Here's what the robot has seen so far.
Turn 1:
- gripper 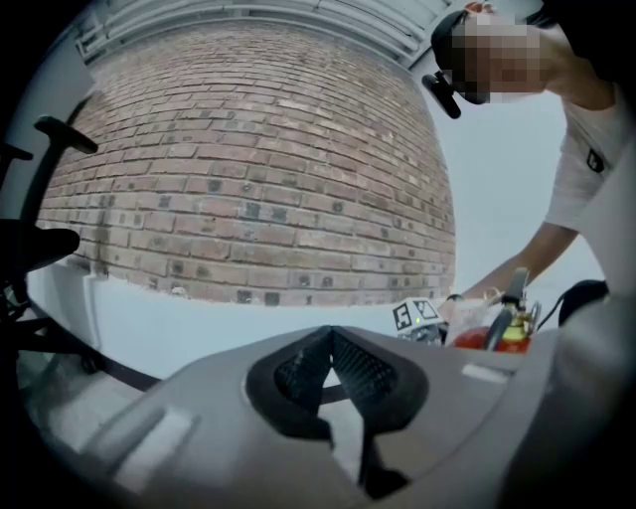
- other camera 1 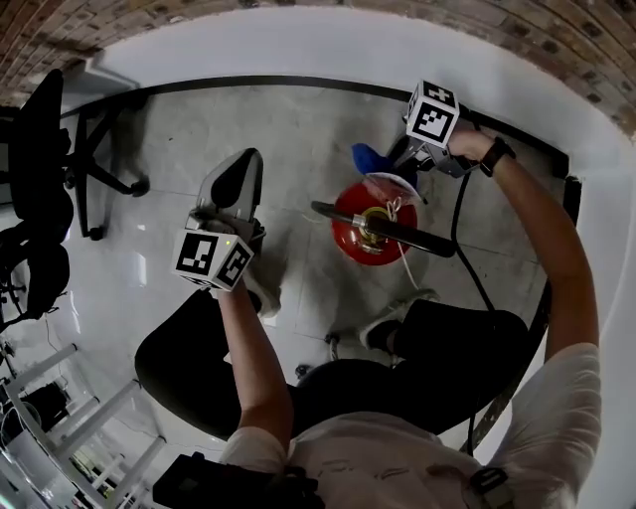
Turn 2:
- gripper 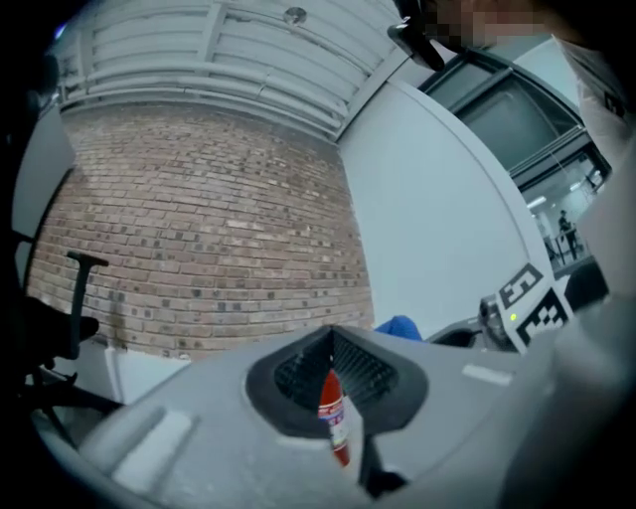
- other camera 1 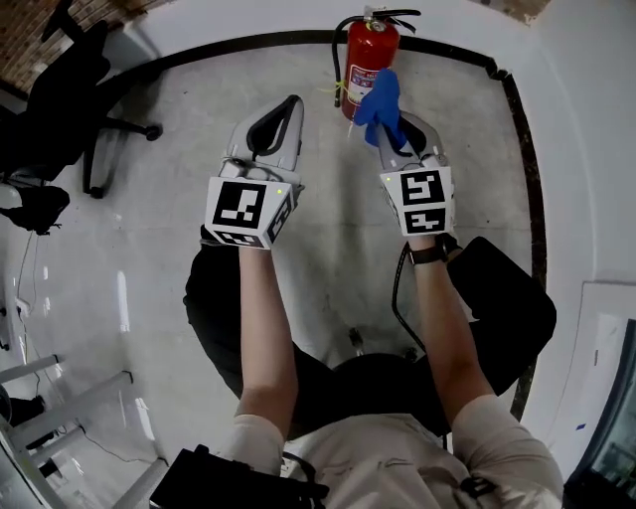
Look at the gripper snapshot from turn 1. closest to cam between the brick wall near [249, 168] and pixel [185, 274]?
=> pixel [185, 274]
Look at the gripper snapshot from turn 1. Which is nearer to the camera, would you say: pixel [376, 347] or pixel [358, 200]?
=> pixel [376, 347]
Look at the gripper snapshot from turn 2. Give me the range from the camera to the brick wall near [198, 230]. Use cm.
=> 65.0cm
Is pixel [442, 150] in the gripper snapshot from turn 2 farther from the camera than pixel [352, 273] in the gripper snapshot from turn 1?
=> yes
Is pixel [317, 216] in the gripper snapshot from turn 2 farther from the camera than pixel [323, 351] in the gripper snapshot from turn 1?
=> yes
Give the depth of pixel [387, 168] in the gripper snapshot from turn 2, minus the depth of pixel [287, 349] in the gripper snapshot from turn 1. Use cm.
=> 100.9cm
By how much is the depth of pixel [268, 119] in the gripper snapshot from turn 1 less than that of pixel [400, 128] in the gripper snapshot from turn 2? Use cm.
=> 56.6cm
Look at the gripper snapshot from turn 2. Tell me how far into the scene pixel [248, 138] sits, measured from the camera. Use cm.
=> 101.2cm
